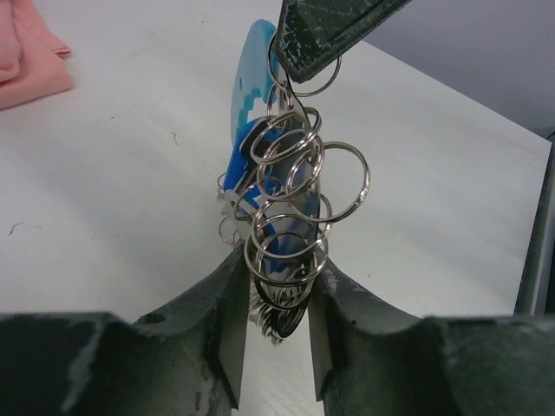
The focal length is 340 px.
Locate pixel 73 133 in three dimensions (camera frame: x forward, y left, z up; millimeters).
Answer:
(274, 171, 61)

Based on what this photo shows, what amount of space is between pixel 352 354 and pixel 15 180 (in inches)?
10.83

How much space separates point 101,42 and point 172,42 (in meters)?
0.074

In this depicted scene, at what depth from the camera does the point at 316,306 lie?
98mm

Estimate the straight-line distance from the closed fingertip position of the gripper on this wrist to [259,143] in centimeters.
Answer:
4.8

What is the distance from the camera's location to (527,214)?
1.105ft

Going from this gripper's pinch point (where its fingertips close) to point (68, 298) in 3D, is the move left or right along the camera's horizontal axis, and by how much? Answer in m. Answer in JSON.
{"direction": "left", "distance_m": 0.123}

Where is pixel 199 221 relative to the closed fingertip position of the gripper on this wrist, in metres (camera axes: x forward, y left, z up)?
(0.099, 0.059, 0.009)

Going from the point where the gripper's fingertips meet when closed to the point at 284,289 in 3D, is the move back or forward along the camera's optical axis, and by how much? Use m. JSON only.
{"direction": "back", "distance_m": 0.025}

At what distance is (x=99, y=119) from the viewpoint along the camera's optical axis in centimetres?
29.1

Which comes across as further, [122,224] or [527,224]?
[527,224]

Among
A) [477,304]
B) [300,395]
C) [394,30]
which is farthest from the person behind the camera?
[394,30]

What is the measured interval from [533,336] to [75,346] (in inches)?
1.72

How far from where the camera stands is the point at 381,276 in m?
0.251

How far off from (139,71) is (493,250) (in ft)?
1.248

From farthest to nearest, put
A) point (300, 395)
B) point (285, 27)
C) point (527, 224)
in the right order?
point (527, 224)
point (300, 395)
point (285, 27)

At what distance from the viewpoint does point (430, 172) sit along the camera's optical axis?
0.344m

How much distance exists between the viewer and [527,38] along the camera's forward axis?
17.78 inches

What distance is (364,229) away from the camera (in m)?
0.277

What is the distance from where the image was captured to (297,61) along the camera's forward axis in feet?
0.318

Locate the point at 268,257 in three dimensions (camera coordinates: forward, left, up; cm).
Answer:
(12.3, 0.5, -1.8)

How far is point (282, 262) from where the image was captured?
4.79 inches

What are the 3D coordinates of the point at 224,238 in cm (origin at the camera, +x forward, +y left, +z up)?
(24.2, 4.2, -2.2)

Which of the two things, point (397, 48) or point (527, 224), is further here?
point (397, 48)

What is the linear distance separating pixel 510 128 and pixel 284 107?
0.441 metres

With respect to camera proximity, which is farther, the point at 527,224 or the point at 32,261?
the point at 527,224

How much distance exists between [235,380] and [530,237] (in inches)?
13.16
